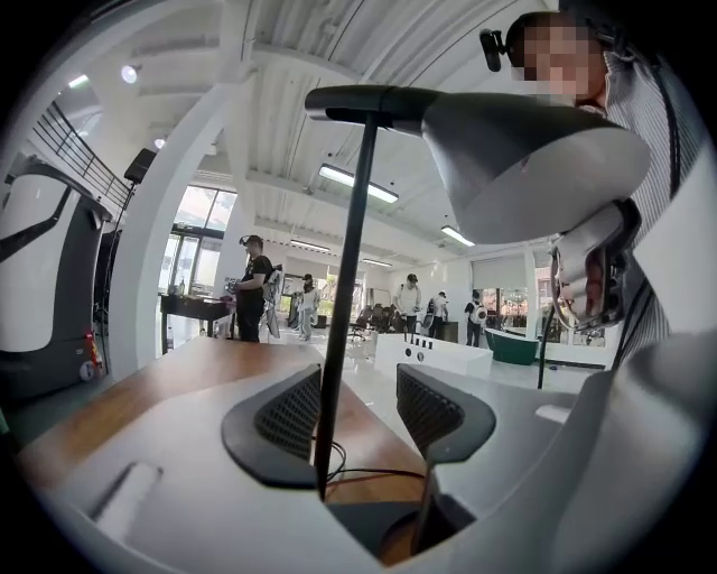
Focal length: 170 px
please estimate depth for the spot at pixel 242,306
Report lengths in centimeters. ~149.8 centimeters.
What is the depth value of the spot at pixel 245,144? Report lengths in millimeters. ~1481 millimeters.
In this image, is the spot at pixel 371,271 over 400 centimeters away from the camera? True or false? True.
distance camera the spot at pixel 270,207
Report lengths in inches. ~130.5 inches.
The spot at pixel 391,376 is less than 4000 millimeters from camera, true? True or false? True.
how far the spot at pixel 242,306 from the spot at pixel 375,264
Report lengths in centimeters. ~439.3 centimeters.
